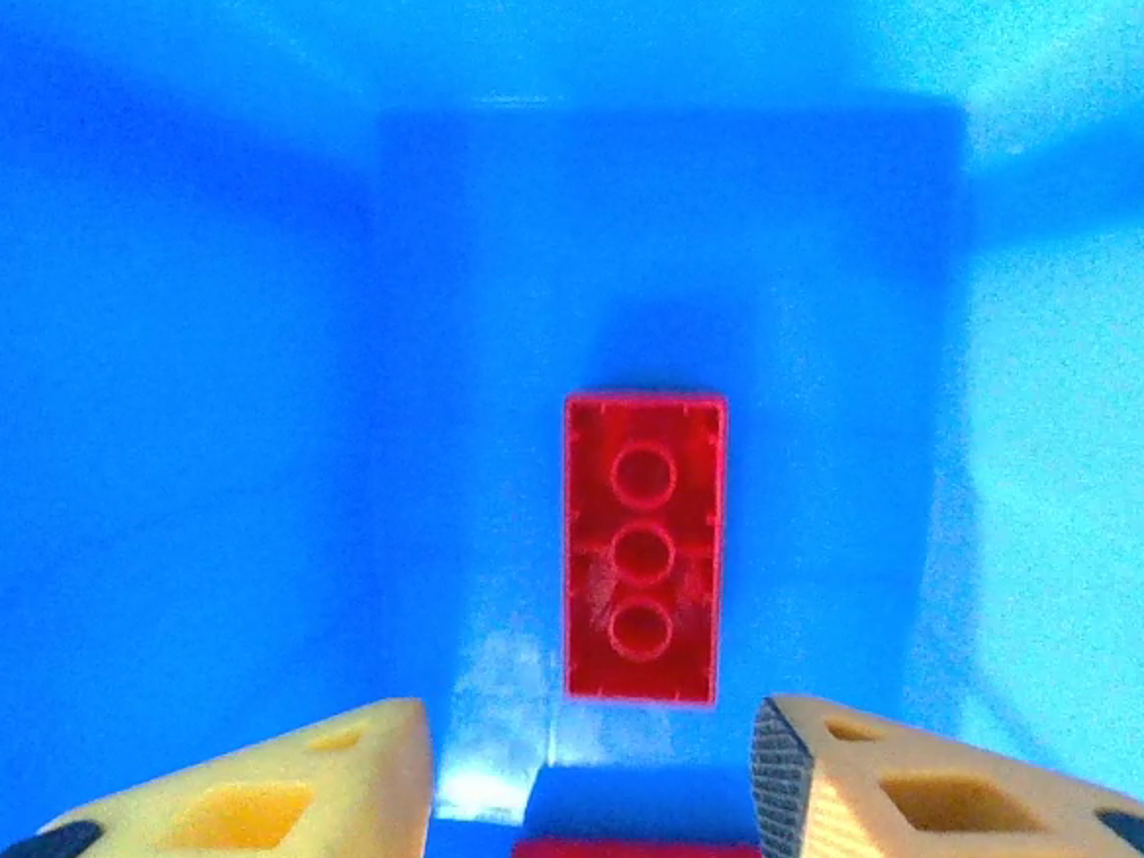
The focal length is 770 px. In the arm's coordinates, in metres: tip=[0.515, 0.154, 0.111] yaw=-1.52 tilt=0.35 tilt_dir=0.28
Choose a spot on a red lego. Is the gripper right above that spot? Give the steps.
Red lego: at (643, 455)
Going straight down, the gripper lands at: (618, 577)
Gap right in the image: about 0.005 m
Gap up in the image: about 0.026 m
Image right, in the arm's axes = (cos(yaw), sin(yaw)) = (cos(-1.52), sin(-1.52)) = (0.051, -0.999)
Image up, in the arm's axes = (-sin(yaw), cos(yaw)) = (0.999, 0.051)
Move = gap right * image right + gap up * image up = 0.005 * (0.051, -0.999) + 0.026 * (0.999, 0.051) = (0.026, -0.004) m
Goal = tip + move = (0.515, 0.154) + (0.026, -0.004) = (0.541, 0.150) m
Distance to move = sqrt(0.026^2 + (-0.004)^2) = 0.026 m
Lined up (within 0.02 m)? 0.026 >= 0.02, so no
